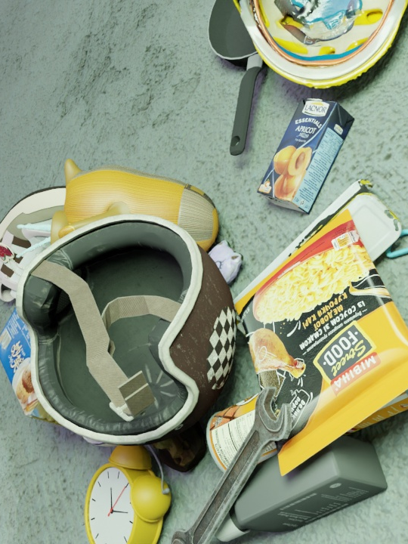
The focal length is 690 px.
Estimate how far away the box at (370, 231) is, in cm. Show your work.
Edge pixels: (237, 312), (371, 186)
Physical size: about 19.9 cm
Apparent size = sqrt((371 - 237)^2 + (312 - 186)^2) = 184 px
Distance = focal length * physical size / apparent size = 690 * 19.9 / 184 = 74.6 cm
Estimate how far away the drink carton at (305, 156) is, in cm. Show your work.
Edge pixels: (331, 101), (280, 206)
Physical size: about 14.0 cm
Apparent size = sqrt((331 - 280)^2 + (206 - 101)^2) = 117 px
Distance = focal length * physical size / apparent size = 690 * 14.0 / 117 = 82.6 cm
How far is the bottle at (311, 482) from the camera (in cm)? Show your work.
Edge pixels: (216, 533), (385, 478)
Physical size: about 16.9 cm
Apparent size = sqrt((385 - 216)^2 + (533 - 478)^2) = 178 px
Distance = focal length * physical size / apparent size = 690 * 16.9 / 178 = 65.5 cm
